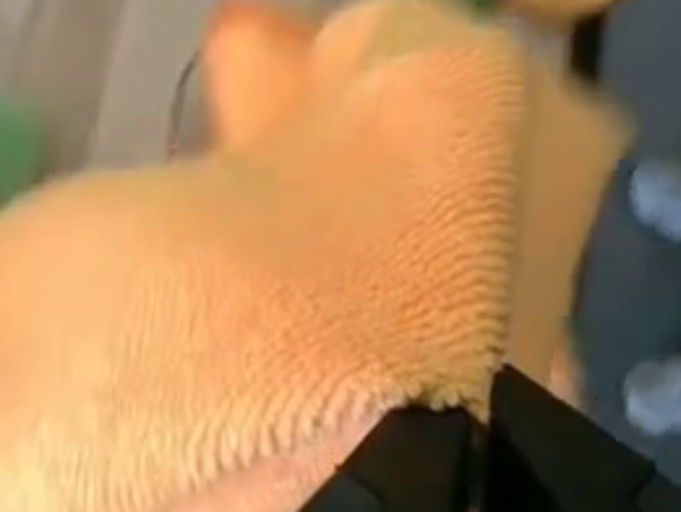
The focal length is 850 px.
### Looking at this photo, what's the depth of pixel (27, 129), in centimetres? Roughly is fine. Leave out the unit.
39

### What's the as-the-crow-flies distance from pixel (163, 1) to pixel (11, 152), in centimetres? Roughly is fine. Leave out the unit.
11

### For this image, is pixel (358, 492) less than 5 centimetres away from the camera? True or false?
False.

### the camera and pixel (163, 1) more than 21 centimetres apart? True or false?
True.

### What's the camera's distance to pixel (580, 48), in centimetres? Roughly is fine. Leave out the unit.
46

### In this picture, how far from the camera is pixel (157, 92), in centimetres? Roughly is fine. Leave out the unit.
42

